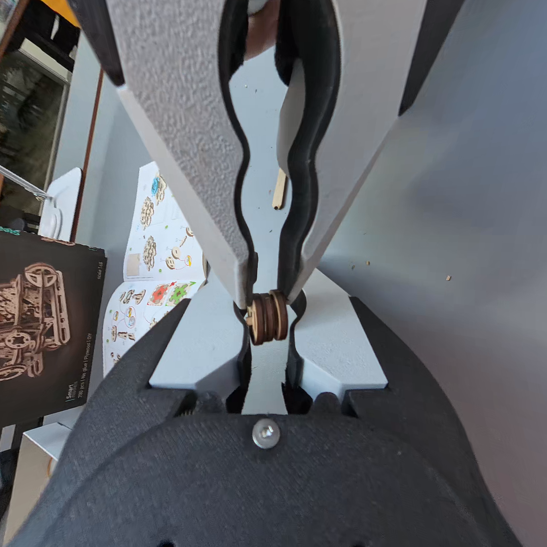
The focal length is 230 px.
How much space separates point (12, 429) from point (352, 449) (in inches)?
24.70

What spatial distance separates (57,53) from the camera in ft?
5.471

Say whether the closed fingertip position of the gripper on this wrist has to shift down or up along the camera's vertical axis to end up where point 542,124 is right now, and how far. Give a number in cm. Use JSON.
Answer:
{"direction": "up", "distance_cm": 5.9}

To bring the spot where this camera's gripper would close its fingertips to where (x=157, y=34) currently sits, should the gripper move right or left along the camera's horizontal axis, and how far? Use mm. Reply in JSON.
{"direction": "left", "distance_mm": 21}

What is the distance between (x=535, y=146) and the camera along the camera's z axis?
11.2cm

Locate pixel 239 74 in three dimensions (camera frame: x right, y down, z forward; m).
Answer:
(-0.035, -0.203, 0.234)

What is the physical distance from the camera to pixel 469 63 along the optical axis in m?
0.132

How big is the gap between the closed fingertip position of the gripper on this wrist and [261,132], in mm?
124

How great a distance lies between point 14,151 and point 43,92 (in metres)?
1.072

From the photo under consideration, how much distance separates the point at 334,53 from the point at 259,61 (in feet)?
0.767

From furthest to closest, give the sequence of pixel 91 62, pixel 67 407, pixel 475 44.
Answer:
pixel 91 62, pixel 67 407, pixel 475 44

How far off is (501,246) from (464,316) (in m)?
0.038

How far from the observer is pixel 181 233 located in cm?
23.5

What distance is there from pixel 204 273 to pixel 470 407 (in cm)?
19.9

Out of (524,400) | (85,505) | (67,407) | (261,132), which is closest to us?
(85,505)

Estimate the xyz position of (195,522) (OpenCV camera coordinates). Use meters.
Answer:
(-0.013, 0.042, 0.039)

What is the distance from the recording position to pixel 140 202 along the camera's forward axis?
0.962ft

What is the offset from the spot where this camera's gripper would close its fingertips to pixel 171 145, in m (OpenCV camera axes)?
(-0.022, -0.014, -0.102)

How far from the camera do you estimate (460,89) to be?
132 mm

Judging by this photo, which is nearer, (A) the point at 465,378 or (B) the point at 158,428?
(B) the point at 158,428

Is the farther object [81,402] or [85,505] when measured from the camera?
[81,402]

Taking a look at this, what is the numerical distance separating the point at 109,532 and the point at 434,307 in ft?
0.472

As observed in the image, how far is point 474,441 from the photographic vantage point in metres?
0.107

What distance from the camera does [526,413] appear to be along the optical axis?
0.328 ft

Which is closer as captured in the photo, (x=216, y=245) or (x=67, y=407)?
(x=216, y=245)

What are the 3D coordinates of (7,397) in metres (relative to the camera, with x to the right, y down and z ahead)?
(-0.266, 0.124, 0.229)

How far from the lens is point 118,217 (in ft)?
1.048
